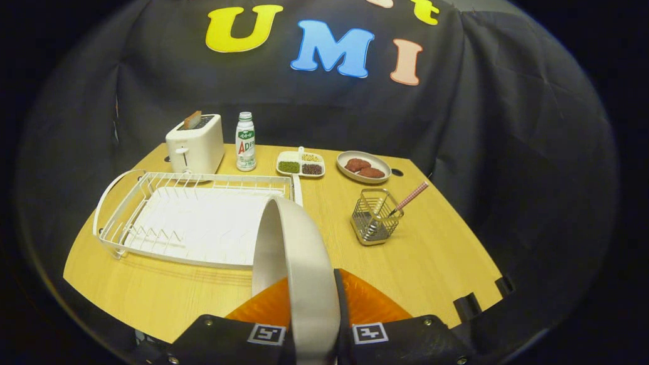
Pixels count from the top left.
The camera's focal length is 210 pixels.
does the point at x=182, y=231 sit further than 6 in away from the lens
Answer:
Yes
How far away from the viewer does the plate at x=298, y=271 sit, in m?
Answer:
About 0.091 m
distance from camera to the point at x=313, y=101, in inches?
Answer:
About 32.6 in
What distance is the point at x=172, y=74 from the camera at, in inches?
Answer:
About 21.8 in
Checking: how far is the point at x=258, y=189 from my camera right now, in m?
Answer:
About 0.503 m
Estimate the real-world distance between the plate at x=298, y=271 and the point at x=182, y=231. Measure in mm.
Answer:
About 391 mm
